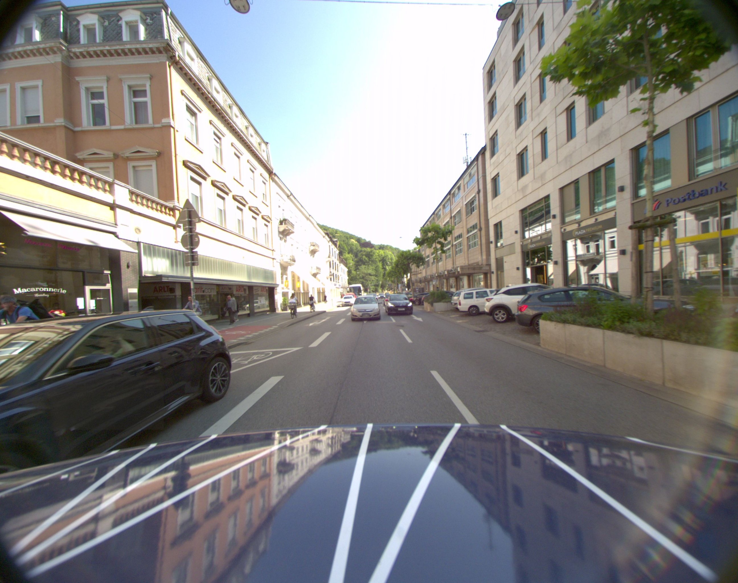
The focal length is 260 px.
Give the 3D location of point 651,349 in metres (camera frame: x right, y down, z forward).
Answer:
(4.45, 0.87, 4.11)

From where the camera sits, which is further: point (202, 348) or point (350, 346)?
point (350, 346)

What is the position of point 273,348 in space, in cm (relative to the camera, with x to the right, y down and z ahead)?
(-338, 187, 905)

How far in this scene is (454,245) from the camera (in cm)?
4070

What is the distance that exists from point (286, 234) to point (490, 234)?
23.5 meters

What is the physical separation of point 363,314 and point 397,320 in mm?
2134

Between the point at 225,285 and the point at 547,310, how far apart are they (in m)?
16.6

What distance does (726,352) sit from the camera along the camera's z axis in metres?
3.31

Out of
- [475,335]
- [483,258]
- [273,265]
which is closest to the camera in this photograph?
[475,335]

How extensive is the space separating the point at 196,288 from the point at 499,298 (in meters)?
16.0

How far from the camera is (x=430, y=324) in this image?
519 inches

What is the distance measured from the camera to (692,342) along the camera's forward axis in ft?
12.3

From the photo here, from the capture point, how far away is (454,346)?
7.96 metres

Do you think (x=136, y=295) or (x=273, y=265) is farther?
(x=273, y=265)

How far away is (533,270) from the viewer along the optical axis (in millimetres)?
21914

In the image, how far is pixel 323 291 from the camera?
51.7 metres

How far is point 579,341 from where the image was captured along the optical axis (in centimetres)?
556

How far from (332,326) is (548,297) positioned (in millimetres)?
9825

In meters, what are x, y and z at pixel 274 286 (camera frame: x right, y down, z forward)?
(-8.80, -0.74, 23.81)

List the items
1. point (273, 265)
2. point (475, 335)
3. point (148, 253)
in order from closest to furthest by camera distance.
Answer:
point (475, 335) → point (148, 253) → point (273, 265)

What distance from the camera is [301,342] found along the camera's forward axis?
9689mm

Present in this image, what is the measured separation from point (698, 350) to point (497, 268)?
2608 centimetres

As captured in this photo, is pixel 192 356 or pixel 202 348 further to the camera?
pixel 202 348
